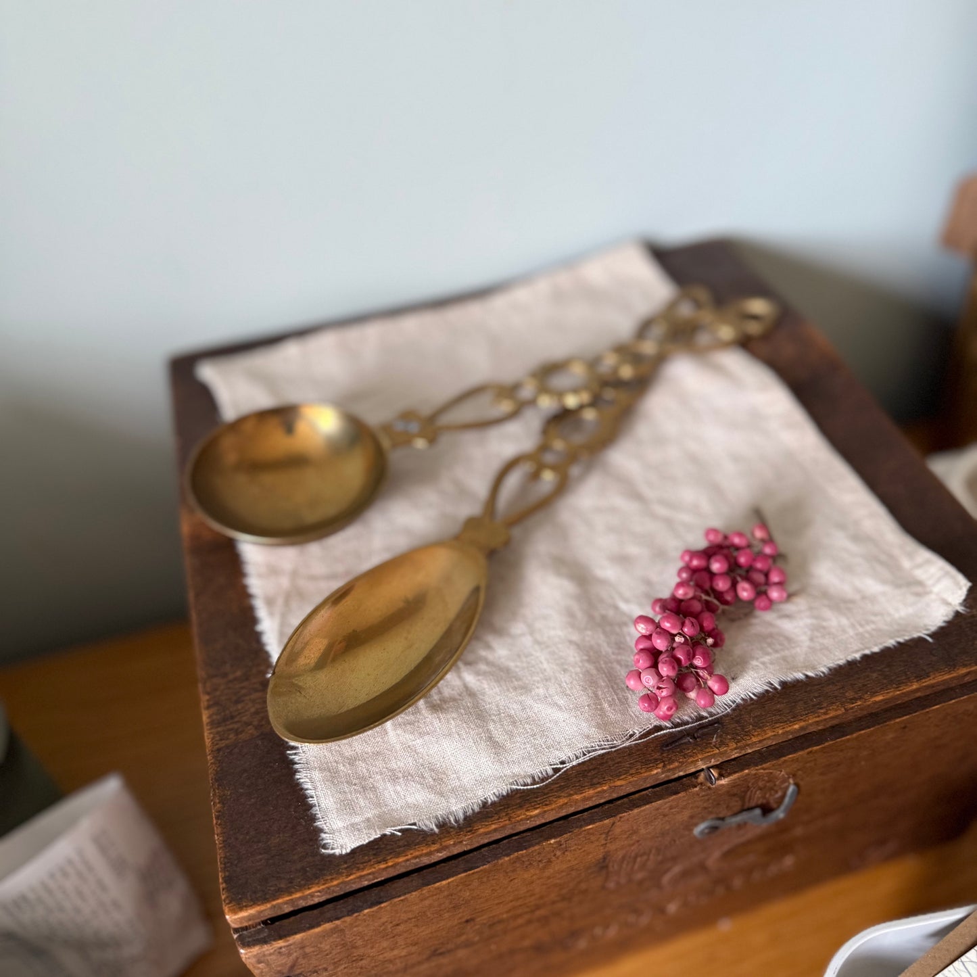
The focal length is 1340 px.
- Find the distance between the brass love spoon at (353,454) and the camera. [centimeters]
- 42.8 cm
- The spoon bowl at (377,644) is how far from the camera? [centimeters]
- 37.8 cm
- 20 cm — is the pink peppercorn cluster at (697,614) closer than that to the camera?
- nope
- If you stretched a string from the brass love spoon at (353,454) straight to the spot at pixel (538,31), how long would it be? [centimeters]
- 15.1 cm
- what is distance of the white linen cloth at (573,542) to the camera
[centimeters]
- 40.9 cm
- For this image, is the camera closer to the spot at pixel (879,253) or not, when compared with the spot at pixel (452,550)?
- nope
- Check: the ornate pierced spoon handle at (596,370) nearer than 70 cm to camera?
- yep
